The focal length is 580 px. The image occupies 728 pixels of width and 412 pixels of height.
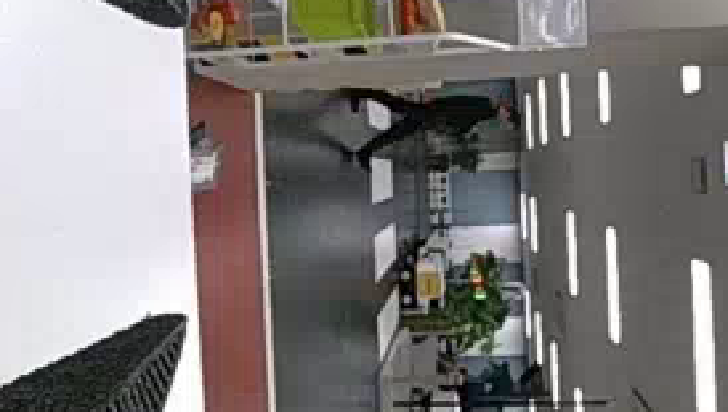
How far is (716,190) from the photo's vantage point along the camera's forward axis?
3.533 meters

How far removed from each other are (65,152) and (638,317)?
5827mm

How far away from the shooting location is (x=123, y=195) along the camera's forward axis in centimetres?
48.7

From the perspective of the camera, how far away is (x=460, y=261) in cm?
933.8

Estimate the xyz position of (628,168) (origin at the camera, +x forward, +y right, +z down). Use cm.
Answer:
(546.0, 261.2, -36.5)

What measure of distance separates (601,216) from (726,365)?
128.58 inches

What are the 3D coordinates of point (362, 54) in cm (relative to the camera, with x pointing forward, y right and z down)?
(220.3, -0.2, -58.7)

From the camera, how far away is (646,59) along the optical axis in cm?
243.7

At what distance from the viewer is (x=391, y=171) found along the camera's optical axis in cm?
825.1

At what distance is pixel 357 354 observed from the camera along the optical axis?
5509mm

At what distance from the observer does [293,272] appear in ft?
12.273

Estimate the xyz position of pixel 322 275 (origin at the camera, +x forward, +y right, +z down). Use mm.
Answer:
(4422, -298, 514)

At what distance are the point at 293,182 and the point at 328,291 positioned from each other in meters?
1.136

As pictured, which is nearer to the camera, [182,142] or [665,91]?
[182,142]

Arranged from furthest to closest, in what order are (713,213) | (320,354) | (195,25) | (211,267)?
(320,354) → (713,213) → (211,267) → (195,25)

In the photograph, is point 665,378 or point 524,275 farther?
point 524,275

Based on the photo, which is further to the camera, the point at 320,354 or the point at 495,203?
the point at 495,203

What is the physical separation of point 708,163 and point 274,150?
2.818m

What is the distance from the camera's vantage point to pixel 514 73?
269.6cm

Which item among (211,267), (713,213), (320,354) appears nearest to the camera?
(211,267)

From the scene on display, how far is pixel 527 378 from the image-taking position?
22.581ft

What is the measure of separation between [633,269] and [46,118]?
19.245 feet

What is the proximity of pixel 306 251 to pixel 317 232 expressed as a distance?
0.351m
